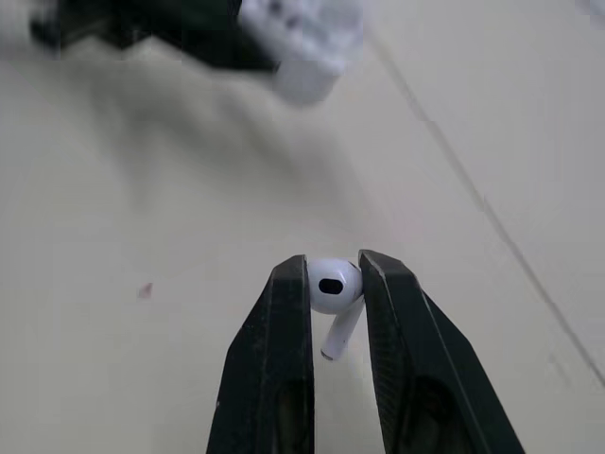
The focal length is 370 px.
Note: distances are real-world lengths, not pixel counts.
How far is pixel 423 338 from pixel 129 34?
19.0cm

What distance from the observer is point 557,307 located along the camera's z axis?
241 mm

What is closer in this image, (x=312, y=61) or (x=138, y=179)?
(x=312, y=61)

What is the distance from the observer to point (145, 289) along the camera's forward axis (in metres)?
0.184

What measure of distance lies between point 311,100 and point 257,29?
0.129 feet

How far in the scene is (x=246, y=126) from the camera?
26.3 centimetres

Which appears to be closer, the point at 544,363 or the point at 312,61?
the point at 312,61

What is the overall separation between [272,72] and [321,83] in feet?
0.076

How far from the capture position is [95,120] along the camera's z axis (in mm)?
232

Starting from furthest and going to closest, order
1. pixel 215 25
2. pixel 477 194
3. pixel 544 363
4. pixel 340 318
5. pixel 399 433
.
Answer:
pixel 477 194 → pixel 544 363 → pixel 215 25 → pixel 340 318 → pixel 399 433

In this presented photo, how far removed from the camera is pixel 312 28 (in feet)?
0.516

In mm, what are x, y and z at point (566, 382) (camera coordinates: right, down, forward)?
(151, 88, 211)

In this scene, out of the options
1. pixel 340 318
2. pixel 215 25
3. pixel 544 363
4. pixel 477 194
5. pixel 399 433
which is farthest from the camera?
pixel 477 194

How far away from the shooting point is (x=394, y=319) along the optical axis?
69 millimetres

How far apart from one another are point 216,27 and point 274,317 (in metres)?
0.138

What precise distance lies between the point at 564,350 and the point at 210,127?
269 millimetres

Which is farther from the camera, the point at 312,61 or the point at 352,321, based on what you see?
the point at 312,61

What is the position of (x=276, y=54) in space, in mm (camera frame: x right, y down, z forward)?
(-13, -77, 161)

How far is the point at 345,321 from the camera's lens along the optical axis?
0.105 m

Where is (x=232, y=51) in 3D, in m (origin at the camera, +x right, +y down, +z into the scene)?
(-0.033, -0.079, 0.161)

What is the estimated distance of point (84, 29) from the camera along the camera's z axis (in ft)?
0.555

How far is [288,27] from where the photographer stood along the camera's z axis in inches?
6.11

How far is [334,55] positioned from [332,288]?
0.375 ft
